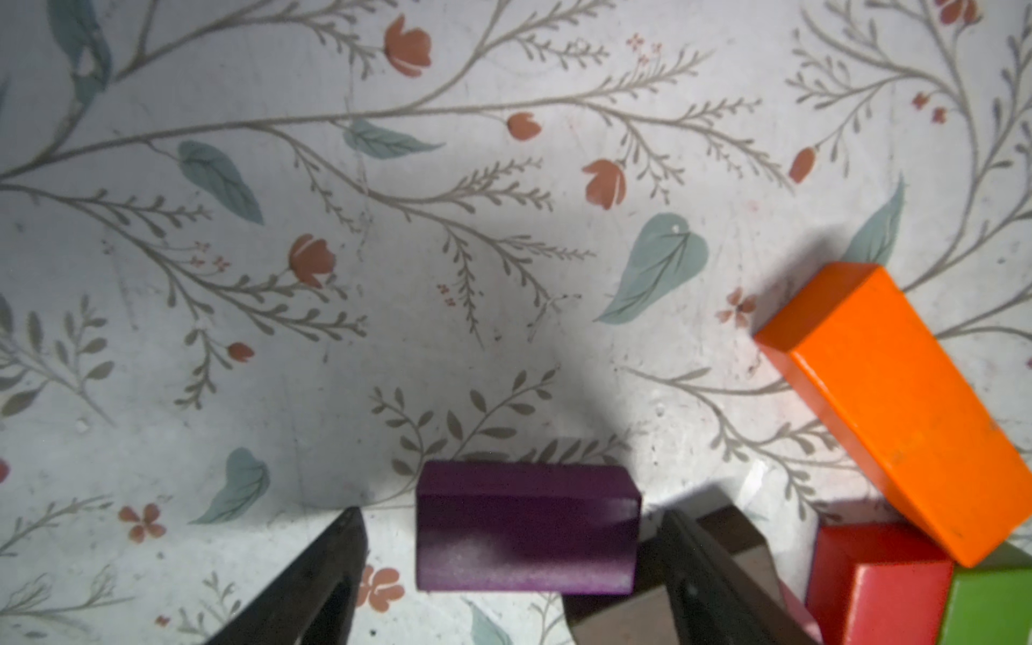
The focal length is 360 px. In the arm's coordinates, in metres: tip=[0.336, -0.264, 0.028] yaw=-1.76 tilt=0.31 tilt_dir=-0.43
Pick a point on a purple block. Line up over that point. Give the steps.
Purple block: at (524, 529)
Spot straight below the gripper: (515, 527)
Gap right in the image ~ 0.002 m
Gap up in the image ~ 0.000 m
Image right, in the arm's axes = (cos(yaw), sin(yaw)) = (cos(-1.76), sin(-1.76)) = (-0.188, -0.982)
Image up, in the arm's axes = (-sin(yaw), cos(yaw)) = (0.982, -0.188)
Move = gap right * image right + gap up * image up = 0.002 * (-0.188, -0.982) + 0.000 * (0.982, -0.188) = (0.000, -0.002) m
New position = tip + move = (0.336, -0.264) + (0.000, -0.002) = (0.336, -0.266) m
Distance to move = sqrt(0.000**2 + (-0.002)**2) = 0.002 m
Lined up before moving (within 0.02 m)? 0.002 < 0.02, so yes
